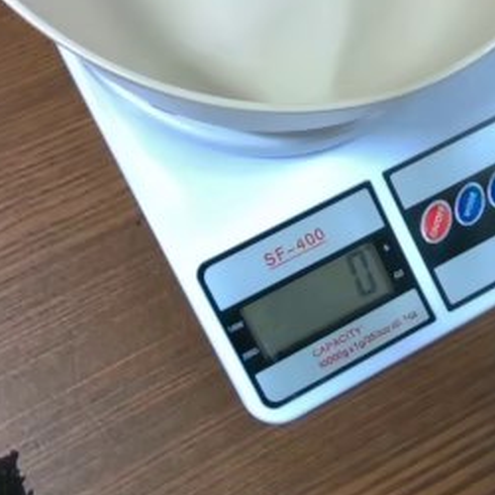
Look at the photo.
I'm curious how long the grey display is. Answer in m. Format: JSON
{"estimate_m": 0.051}

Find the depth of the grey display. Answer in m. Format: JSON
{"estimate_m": 0.225}

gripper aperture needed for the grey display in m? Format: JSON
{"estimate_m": 0.019}

